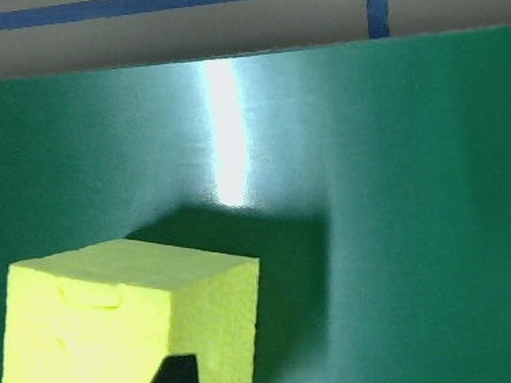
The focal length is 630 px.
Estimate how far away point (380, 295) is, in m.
0.23
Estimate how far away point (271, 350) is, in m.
0.24
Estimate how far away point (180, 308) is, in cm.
19.7
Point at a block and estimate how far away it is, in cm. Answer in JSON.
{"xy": [127, 348], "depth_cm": 19.7}
